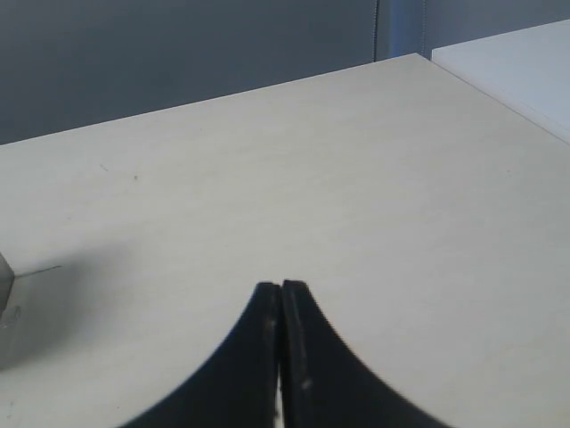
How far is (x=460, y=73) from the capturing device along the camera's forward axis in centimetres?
60.0

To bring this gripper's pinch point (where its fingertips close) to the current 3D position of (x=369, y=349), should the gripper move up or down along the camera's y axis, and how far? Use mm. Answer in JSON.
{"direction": "down", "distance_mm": 70}

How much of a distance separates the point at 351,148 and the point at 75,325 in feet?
1.029

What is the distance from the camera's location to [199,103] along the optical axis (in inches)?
25.03

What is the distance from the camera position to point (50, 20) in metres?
0.697

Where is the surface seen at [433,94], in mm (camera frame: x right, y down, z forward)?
(188, -126, 556)

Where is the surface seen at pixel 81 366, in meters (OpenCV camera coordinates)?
(-0.142, 0.120, 0.310)

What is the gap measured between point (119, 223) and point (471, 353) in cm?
32.9

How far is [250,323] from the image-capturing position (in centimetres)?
9.2

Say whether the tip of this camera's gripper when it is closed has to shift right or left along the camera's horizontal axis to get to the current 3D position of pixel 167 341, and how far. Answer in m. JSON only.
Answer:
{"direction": "left", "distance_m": 0.083}

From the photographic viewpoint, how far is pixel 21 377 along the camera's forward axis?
0.310m

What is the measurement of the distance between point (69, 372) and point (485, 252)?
31.5 cm

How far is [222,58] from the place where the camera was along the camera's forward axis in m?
0.785

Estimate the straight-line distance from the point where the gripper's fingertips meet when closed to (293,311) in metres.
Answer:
0.024

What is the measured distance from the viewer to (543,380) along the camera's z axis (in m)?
0.257

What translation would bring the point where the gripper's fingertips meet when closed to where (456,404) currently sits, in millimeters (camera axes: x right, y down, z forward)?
(99, 88, 133)

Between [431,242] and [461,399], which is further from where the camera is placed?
[431,242]

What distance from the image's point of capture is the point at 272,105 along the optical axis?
596 mm

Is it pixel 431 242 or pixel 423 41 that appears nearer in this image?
pixel 431 242

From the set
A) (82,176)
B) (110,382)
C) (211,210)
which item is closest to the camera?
(110,382)

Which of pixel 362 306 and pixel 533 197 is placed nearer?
pixel 362 306

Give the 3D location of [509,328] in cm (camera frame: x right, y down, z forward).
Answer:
(14.5, 8.6, 28.6)

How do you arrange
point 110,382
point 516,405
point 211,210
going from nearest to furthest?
point 516,405 → point 110,382 → point 211,210

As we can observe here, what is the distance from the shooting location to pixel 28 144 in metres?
0.606

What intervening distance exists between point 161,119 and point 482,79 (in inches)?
16.82

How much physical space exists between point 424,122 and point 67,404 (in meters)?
0.430

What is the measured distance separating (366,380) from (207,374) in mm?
26
